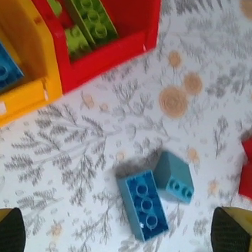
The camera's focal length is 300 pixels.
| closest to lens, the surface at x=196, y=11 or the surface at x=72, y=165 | surface at x=72, y=165 |
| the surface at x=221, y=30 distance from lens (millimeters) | 419 |
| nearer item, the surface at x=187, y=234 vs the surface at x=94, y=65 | surface at x=94, y=65 |
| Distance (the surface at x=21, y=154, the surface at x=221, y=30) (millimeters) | 314 |
